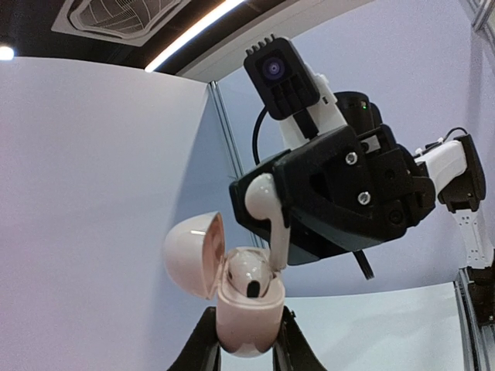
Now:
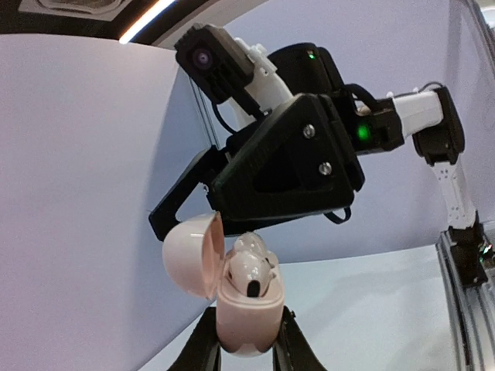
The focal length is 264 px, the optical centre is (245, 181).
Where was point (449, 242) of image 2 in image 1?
[467, 279]
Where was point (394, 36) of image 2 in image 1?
[417, 75]
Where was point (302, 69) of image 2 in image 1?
moved
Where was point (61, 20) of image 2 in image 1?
[91, 43]
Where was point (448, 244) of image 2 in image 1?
[466, 281]
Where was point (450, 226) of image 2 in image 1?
[469, 266]
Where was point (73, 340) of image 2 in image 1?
[88, 359]
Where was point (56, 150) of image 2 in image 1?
[84, 174]
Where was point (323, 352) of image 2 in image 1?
out of view
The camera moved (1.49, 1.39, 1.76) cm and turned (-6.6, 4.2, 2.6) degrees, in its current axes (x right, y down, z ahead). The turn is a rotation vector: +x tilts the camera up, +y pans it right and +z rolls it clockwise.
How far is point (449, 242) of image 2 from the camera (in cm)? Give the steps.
Match in image 1: (467, 279)
Lens distortion: too large to triangulate
Estimated depth: about 60.7 cm
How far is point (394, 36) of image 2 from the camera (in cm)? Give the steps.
Match in image 1: (417, 75)
Lens distortion: too large to triangulate
Estimated depth: about 62.1 cm
